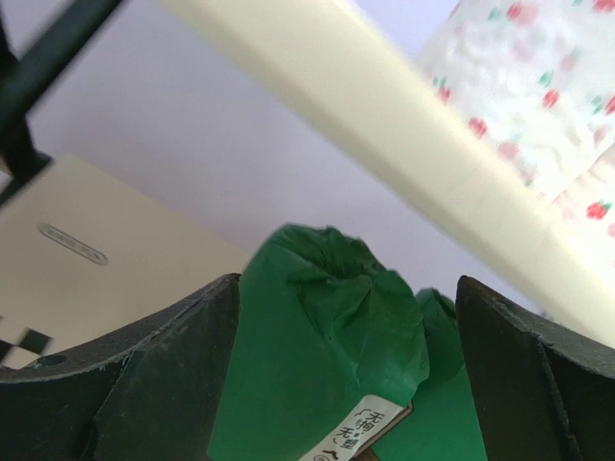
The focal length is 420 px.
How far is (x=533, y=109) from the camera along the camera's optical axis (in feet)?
0.561

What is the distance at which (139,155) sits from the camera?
0.521 meters

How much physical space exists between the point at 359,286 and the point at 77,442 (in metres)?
0.128

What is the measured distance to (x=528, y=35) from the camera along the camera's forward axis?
0.168 metres

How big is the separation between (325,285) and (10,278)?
0.174 m

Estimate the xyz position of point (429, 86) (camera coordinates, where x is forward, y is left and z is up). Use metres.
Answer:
(0.094, -0.028, 0.033)

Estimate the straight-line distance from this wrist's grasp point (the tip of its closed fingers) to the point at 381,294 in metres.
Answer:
0.046

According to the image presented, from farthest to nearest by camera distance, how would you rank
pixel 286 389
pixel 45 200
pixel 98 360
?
pixel 45 200, pixel 286 389, pixel 98 360

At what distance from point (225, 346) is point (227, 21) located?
3.85 inches

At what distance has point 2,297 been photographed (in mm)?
223

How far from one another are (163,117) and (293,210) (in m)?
0.212

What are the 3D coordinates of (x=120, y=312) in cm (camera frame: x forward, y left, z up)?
(26.3, 11.2, -5.0)

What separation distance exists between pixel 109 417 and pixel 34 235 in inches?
9.11

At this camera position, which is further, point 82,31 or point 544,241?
point 82,31

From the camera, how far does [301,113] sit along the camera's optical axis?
0.274ft

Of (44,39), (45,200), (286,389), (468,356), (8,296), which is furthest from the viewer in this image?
(45,200)

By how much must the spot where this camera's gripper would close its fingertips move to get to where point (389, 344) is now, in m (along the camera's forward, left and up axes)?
(0.022, -0.020, -0.027)

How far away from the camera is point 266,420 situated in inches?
6.85

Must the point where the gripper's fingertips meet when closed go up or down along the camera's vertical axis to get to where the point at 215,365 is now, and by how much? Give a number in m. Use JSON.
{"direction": "down", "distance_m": 0.020}

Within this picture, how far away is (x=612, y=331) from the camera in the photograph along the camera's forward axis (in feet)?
0.419

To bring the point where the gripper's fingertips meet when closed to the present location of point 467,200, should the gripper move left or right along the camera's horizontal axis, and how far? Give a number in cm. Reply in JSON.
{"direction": "right", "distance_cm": 2.4}

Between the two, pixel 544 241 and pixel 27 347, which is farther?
pixel 27 347

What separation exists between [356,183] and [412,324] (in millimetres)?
440

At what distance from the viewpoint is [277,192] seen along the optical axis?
59.2 centimetres

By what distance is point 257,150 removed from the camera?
54.7 centimetres

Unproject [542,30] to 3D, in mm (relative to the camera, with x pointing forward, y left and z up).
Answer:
(166, -99, 85)

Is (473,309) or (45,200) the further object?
(45,200)
